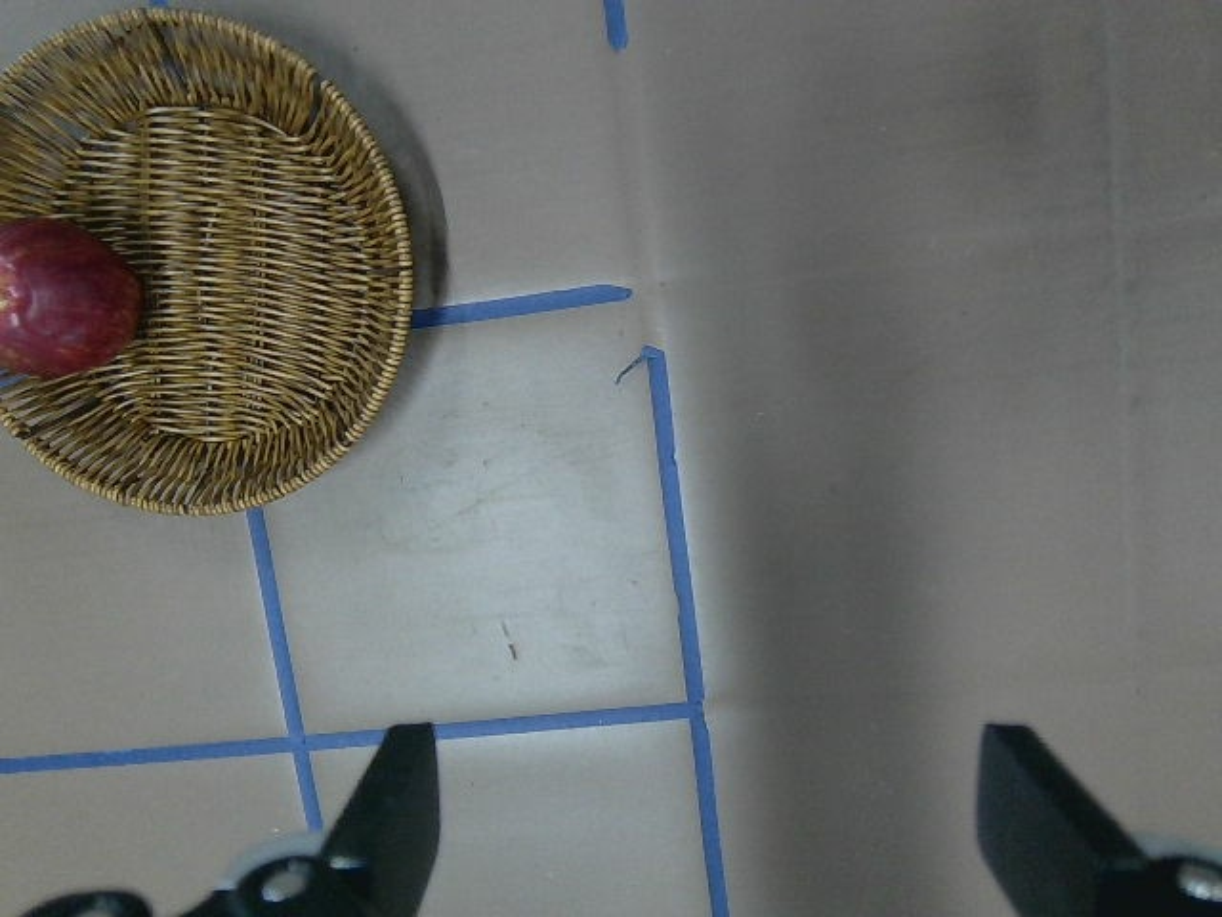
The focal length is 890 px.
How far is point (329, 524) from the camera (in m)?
0.504
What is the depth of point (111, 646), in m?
0.527
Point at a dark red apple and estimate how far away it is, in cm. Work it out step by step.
Location: (69, 295)
Edge pixels: (71, 224), (71, 373)
Size in pixels = 373 - 224 = 149 px
Actual size ≈ 7.4 cm
Distance from the camera = focal length * actual size / size in pixels = 890 * 7.4 / 149 = 44.2 cm
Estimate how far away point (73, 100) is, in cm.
45.6
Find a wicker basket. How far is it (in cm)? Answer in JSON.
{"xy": [176, 132], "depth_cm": 46.2}
